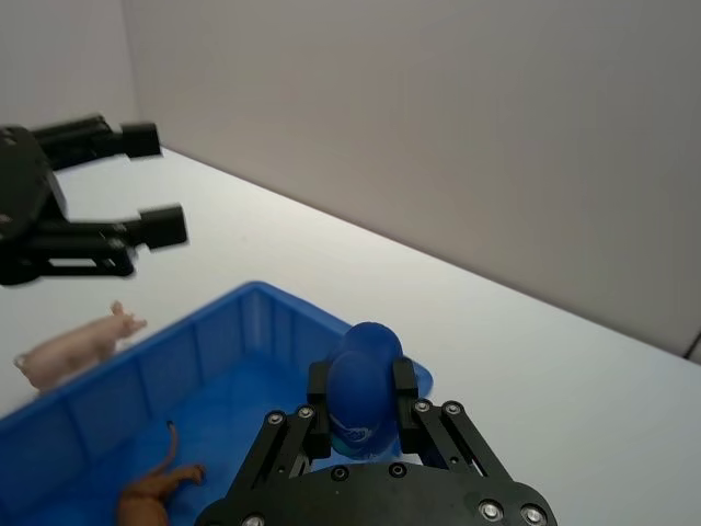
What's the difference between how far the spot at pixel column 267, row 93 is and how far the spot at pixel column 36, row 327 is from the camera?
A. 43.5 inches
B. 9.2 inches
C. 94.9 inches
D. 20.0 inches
B
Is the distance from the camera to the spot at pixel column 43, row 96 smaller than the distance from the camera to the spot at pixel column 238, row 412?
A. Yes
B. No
B
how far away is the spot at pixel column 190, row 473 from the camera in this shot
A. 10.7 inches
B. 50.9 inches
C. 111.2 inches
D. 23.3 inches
A
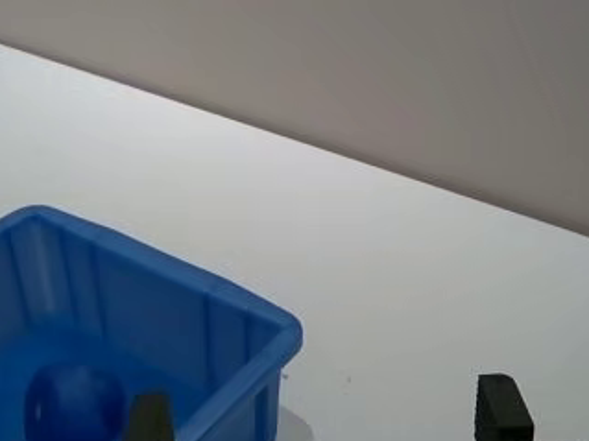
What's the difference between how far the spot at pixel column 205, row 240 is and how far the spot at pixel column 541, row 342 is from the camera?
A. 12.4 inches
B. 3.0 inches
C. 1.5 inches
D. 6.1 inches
B
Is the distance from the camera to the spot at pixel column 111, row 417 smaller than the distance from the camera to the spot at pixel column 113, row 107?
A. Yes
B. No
A
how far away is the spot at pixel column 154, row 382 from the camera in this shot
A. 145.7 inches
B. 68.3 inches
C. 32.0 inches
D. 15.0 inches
D
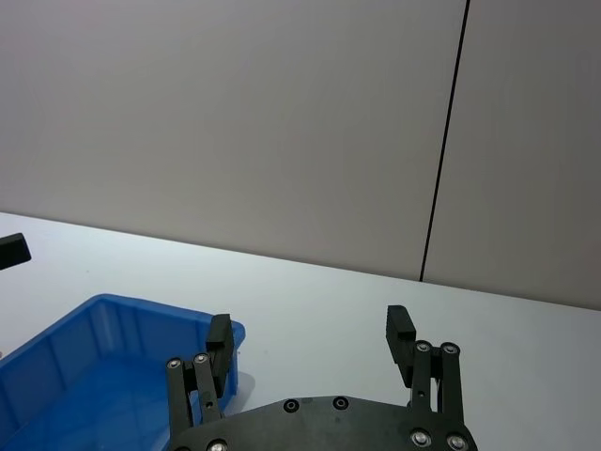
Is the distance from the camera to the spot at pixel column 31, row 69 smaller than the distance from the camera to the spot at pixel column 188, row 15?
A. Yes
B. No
B
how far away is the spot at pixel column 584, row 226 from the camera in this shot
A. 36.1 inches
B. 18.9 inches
B
